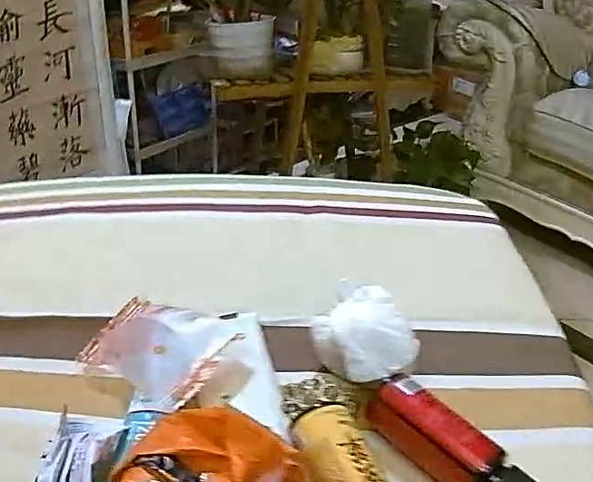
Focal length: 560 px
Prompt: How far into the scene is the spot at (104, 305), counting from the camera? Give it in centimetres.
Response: 27.0 cm

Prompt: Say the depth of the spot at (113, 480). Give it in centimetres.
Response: 14.2 cm

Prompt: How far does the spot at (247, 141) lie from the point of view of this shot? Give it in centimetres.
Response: 154.1 cm

